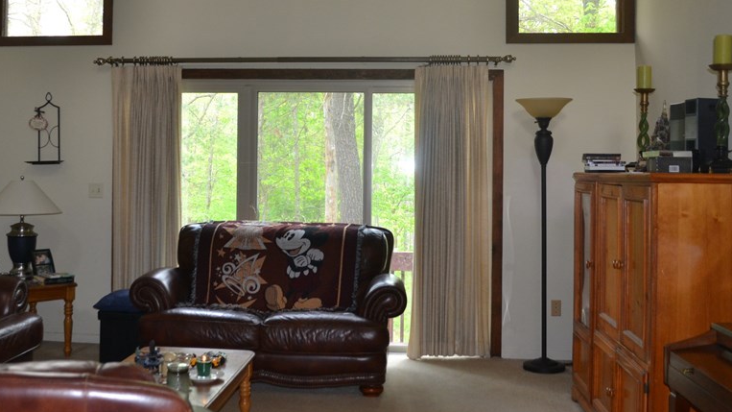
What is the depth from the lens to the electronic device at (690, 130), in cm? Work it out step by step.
Opposite edges: (697, 97), (695, 172)
Real span across the view: about 36.2 cm
Span in pixels = sqrt((697 - 695)^2 + (172 - 97)^2) = 75 px
Focal length: about 780 px
Distance = focal length * real span / span in pixels = 780 * 36.2 / 75 = 376.5 cm
